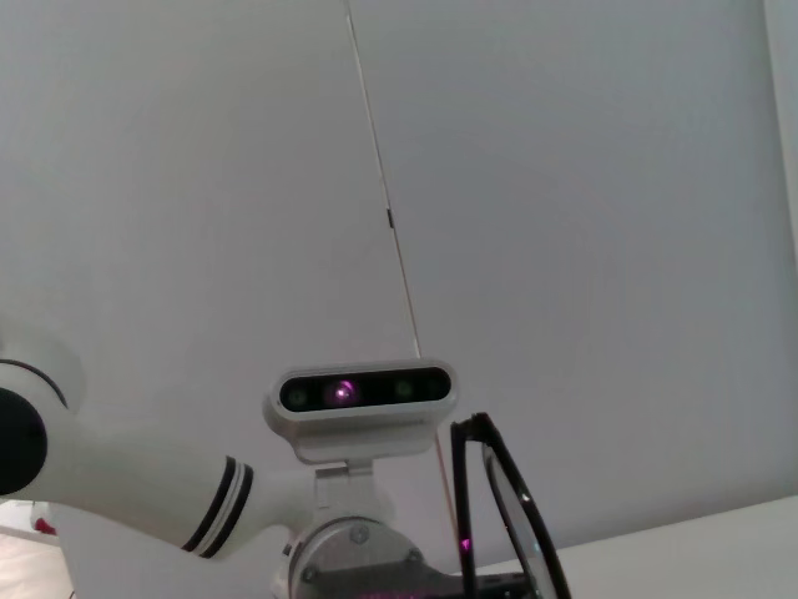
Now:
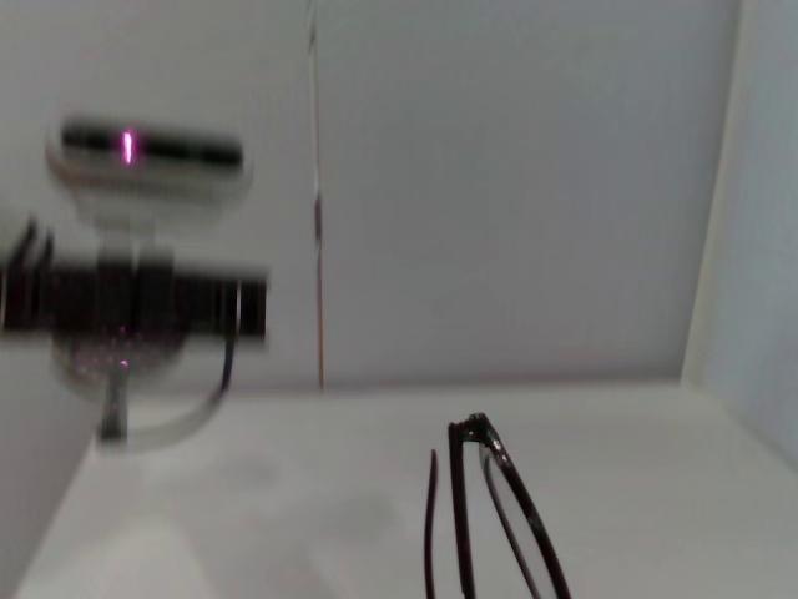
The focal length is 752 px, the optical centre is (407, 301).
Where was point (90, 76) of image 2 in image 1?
[226, 286]
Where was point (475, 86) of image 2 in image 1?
[559, 221]
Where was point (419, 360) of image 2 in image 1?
[560, 486]
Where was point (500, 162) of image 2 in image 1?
[597, 283]
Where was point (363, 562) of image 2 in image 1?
out of view
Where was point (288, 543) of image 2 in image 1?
out of view
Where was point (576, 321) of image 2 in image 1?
[710, 420]
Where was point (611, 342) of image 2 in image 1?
[752, 435]
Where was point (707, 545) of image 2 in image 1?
out of view
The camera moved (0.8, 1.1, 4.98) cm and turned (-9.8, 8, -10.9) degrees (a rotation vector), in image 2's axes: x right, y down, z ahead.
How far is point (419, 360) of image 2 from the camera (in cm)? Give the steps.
Same point in image 1: (560, 486)
Lens distortion: small
Without the rotation = (560, 486) rotated by (9.8, -8, 10.9) degrees = (427, 367)
Parallax in x = 427 - 419 = 8 px, too small to triangulate
Estimated depth ≈ 80.9 cm
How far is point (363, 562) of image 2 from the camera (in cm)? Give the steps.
Same point in image 1: out of view, so can't triangulate
Estimated depth ≈ 54.9 cm
